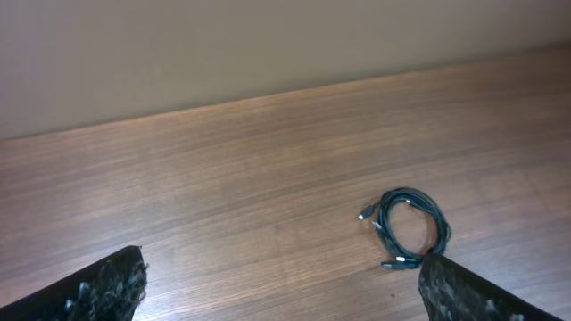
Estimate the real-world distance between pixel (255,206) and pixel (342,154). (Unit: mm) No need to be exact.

Straight line: 190 mm.

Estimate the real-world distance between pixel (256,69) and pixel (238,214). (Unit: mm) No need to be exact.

Straight line: 285 mm.

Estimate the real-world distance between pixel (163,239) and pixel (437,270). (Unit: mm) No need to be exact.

Straight line: 455 mm.

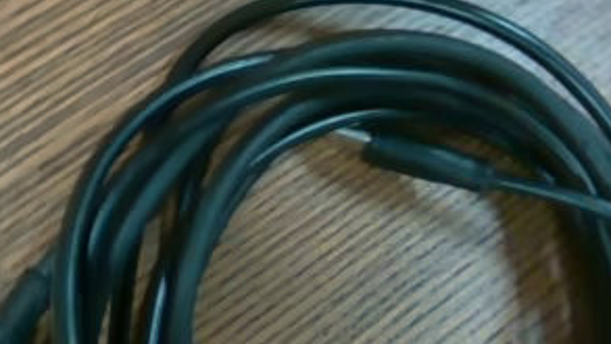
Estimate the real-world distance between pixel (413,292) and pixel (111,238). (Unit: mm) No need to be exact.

Straight line: 60 mm.

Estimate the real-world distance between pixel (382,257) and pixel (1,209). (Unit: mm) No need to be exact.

Straight line: 70 mm.

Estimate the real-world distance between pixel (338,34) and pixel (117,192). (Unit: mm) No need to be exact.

Straight line: 46 mm.

